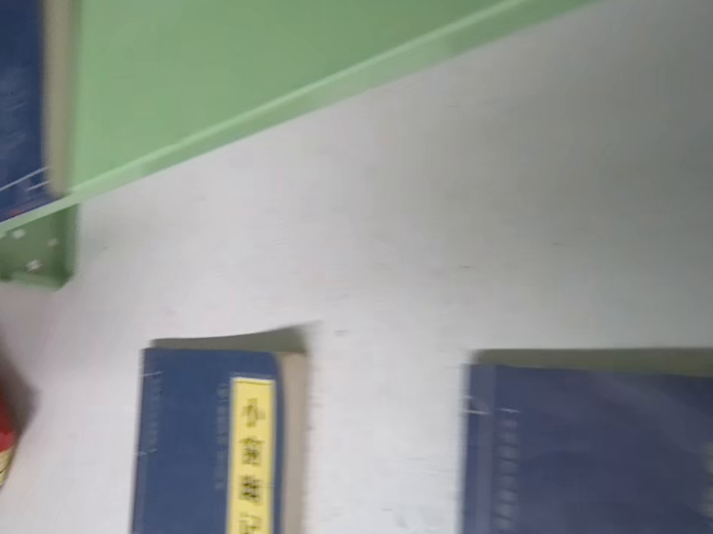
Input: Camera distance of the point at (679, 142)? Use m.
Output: 0.223 m
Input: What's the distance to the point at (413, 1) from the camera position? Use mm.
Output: 133 mm
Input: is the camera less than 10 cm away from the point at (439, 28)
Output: No
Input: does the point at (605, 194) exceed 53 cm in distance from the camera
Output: No
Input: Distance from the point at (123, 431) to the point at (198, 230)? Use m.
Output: 0.144 m
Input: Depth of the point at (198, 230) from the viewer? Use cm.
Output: 32.2 cm
